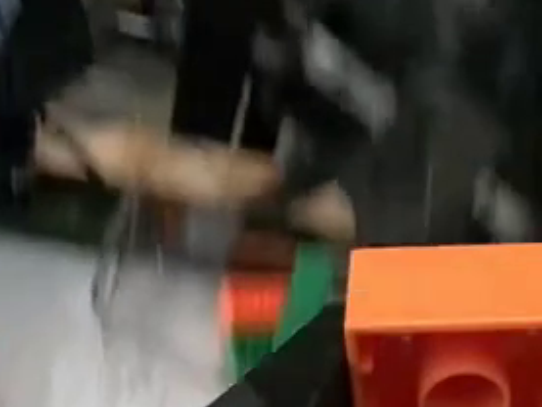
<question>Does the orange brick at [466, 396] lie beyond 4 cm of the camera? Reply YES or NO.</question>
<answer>YES</answer>
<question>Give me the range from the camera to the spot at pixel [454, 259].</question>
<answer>~8.8 cm</answer>
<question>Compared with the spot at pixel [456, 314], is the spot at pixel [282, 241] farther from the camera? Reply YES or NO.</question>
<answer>YES</answer>
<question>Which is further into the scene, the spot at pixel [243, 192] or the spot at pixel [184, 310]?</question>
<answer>The spot at pixel [243, 192]</answer>
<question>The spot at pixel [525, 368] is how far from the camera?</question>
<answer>~7.8 cm</answer>
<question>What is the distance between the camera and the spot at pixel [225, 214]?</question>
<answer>~54.2 cm</answer>
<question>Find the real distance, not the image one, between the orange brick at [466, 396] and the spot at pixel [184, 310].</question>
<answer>~38.8 cm</answer>
